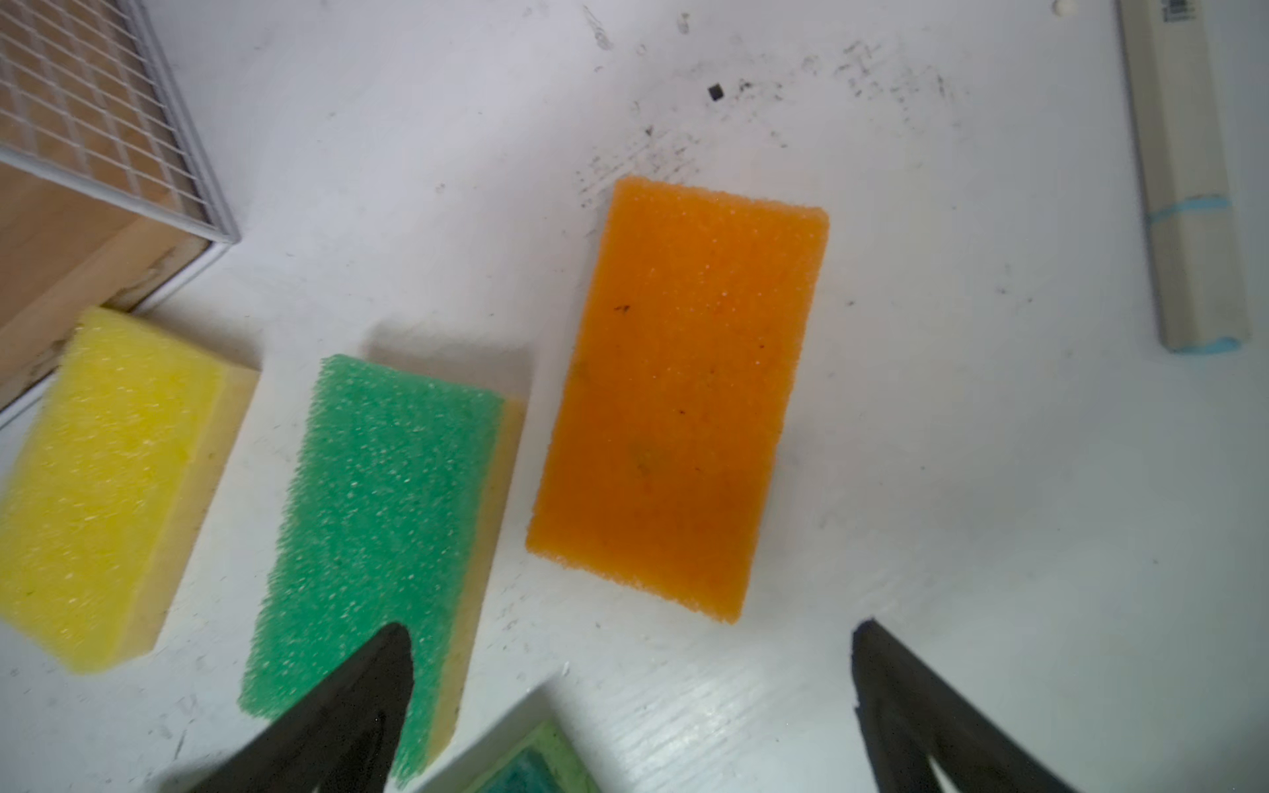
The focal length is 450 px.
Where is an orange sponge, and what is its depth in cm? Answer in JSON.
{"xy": [680, 391], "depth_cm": 13.5}
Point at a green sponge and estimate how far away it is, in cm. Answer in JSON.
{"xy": [379, 522], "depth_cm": 14.6}
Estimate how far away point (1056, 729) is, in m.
0.127
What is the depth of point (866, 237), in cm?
14.9
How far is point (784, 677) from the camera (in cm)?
14.0
